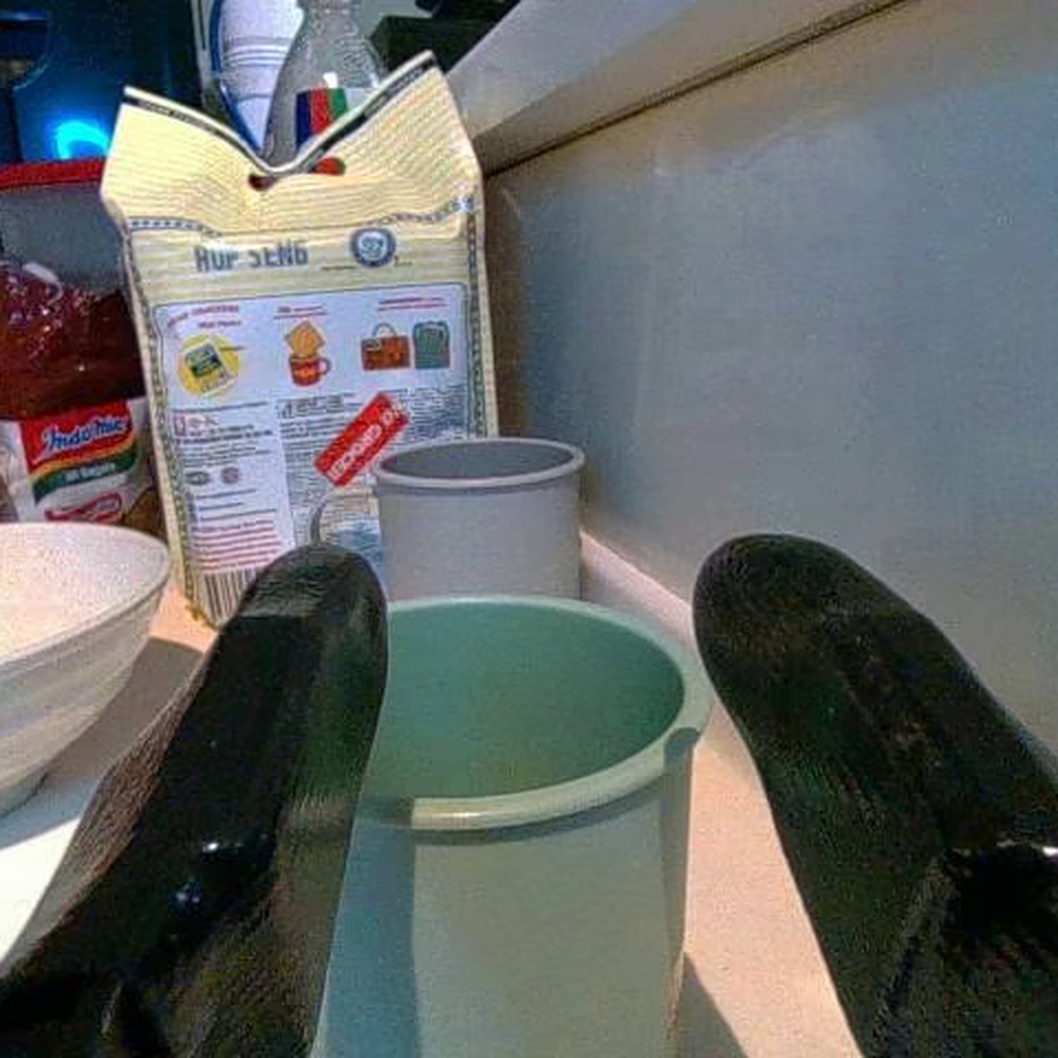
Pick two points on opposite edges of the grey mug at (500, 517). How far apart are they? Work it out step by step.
Actual size ~ 7.8 cm
Edges: (380, 519), (578, 517)
Apparent size = sqrt((578 - 380)**2 + (519 - 517)**2) = 198 px
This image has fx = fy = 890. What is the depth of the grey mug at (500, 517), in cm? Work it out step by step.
Depth = focal length * actual size / apparent size = 890 * 7.8 / 198 = 35.1 cm
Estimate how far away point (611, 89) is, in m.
0.28
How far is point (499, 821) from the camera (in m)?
0.12
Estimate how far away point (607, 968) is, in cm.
13.6
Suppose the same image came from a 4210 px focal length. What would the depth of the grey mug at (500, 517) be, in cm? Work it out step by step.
Depth = focal length * actual size / apparent size = 4210 * 7.8 / 198 = 165.8 cm
